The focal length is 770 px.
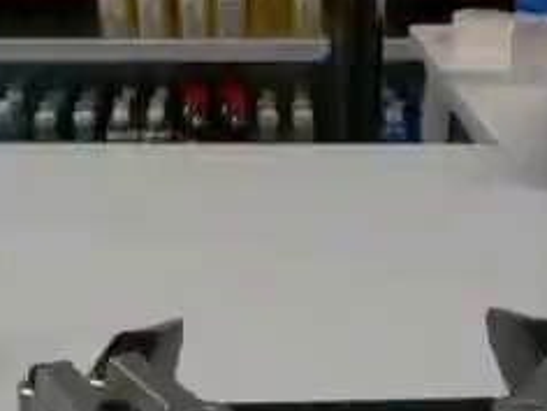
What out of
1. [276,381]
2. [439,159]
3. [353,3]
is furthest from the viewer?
[353,3]

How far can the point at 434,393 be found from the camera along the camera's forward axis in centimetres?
42.3

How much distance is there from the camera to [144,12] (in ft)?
4.677

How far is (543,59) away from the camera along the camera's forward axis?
0.976m

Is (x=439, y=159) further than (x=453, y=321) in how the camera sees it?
Yes

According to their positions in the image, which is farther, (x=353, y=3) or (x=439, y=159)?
(x=353, y=3)

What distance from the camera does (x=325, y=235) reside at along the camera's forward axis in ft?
1.950

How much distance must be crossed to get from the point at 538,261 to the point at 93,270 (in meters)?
0.321

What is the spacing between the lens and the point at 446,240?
58.9 cm

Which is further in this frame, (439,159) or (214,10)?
(214,10)

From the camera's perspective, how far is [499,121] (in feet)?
2.770

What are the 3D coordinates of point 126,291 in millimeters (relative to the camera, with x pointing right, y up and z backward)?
(-98, -57, -526)

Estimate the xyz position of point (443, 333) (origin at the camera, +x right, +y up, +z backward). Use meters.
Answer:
(0.106, -0.079, -0.475)

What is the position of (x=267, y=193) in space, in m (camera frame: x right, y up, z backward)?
(-0.004, 0.011, -0.668)

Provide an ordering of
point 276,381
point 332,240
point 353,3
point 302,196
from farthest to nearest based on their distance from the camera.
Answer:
point 353,3
point 302,196
point 332,240
point 276,381

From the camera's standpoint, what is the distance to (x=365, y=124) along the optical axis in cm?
141.9

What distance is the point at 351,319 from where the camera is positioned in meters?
0.492

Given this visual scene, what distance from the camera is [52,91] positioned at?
1.609 meters

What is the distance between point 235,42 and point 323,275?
37.53 inches

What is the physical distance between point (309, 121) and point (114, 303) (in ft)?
3.391

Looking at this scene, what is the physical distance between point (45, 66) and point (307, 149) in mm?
1050

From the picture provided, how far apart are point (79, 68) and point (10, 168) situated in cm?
98.9

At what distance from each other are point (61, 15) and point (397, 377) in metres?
1.205
